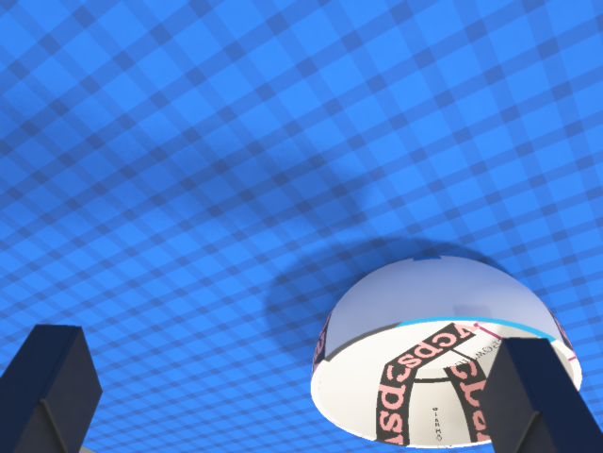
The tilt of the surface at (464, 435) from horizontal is 89 degrees.
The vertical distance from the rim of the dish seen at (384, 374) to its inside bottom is 30 mm.
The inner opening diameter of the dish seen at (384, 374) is 87 mm.
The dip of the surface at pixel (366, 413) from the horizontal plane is 84 degrees.
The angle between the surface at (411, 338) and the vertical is 90 degrees.
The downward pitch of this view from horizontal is 46 degrees.
